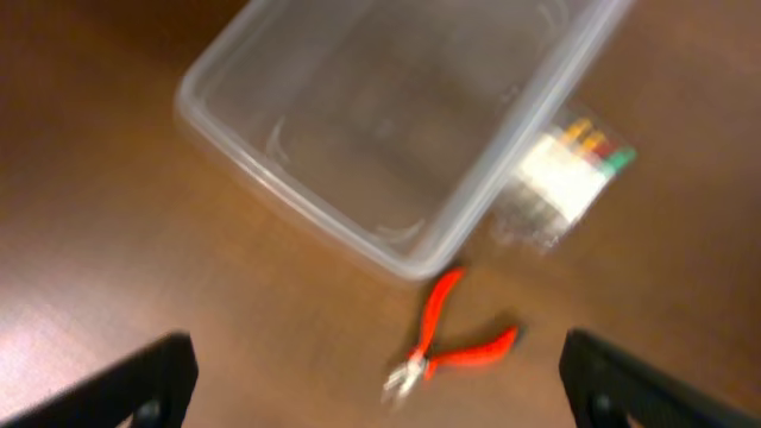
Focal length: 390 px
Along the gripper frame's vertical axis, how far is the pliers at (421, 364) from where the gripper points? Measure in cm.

15.9 cm down

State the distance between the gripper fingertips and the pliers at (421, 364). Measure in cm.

~21.6 cm

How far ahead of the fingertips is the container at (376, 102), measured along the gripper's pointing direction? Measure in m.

~0.276 m

